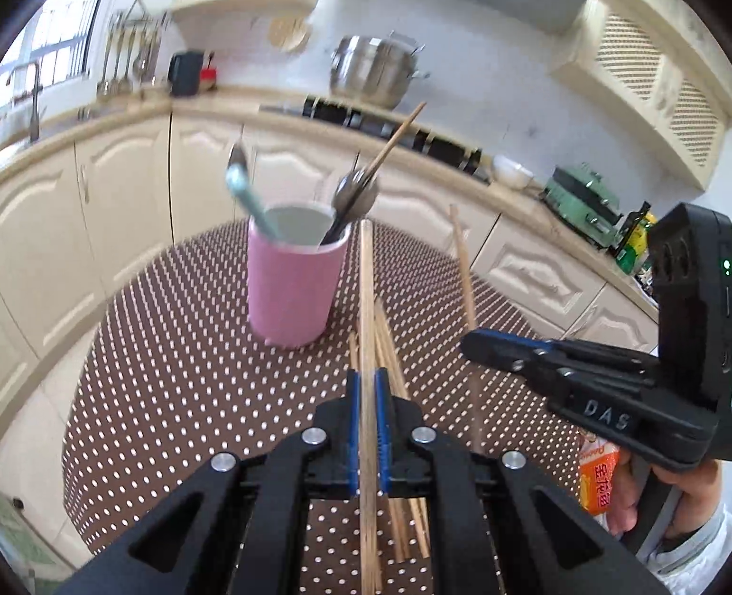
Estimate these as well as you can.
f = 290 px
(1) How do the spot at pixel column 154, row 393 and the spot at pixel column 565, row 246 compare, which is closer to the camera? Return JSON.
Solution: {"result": "spot at pixel column 154, row 393"}
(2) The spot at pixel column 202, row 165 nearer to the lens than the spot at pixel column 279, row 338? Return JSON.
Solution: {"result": false}
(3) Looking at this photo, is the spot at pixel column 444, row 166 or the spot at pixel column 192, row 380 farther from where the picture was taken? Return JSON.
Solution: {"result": "spot at pixel column 444, row 166"}
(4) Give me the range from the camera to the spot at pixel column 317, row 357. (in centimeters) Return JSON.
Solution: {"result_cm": 26.8}
